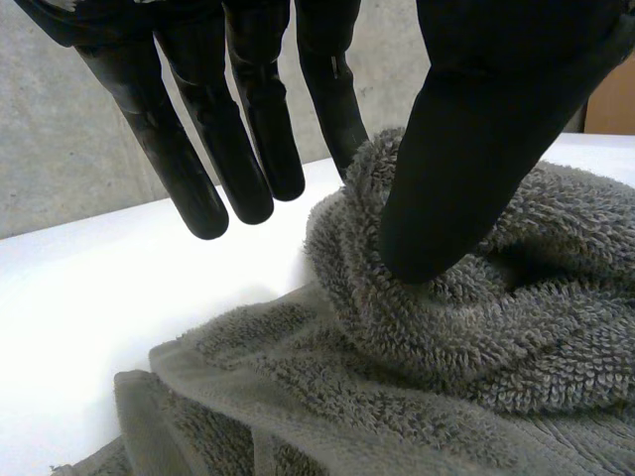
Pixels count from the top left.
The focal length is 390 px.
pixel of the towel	(446, 327)
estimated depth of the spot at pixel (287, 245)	34.7 centimeters
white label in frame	No
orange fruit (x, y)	Not found
